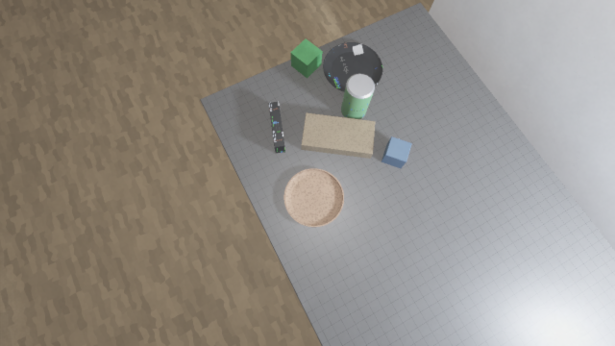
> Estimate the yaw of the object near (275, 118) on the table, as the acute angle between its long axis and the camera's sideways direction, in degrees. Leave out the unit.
82
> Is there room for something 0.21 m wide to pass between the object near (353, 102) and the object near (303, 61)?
Nope
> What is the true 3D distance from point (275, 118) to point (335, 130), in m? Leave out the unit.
0.15
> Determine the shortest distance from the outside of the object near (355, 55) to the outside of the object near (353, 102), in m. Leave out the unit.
0.01
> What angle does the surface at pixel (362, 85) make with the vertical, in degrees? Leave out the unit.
90
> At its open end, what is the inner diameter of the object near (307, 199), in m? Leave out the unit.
0.14
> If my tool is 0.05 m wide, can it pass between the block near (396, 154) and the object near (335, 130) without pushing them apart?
Nope
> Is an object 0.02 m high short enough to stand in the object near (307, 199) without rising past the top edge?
Nope
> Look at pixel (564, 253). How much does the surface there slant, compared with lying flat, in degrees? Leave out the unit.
0
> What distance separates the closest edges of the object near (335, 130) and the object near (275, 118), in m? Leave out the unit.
0.04
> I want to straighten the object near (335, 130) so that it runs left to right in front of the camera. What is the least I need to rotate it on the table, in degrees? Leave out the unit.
7
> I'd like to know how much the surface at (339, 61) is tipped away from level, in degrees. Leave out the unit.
1
